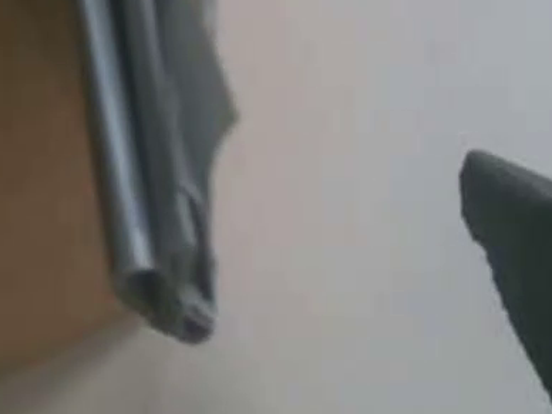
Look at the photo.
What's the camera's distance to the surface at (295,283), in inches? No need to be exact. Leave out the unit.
16
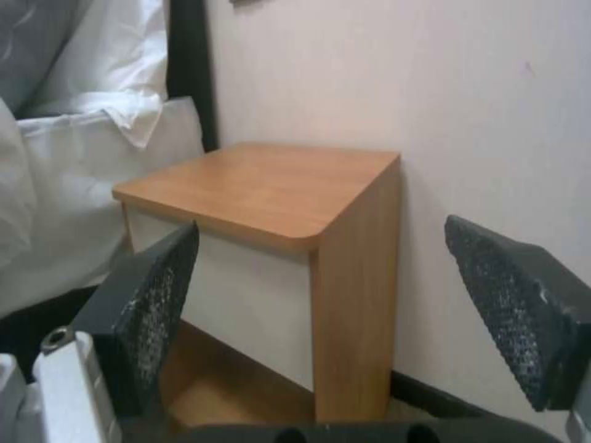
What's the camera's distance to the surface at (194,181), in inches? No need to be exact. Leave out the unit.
19
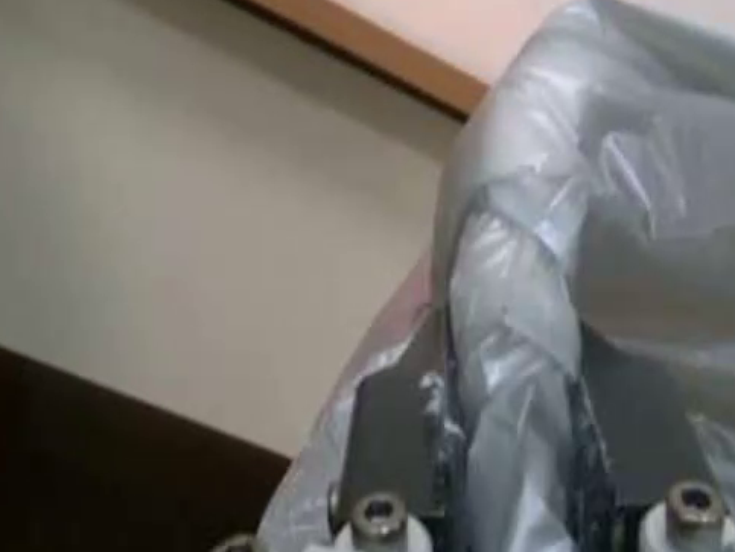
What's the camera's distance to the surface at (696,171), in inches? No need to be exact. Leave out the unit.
6
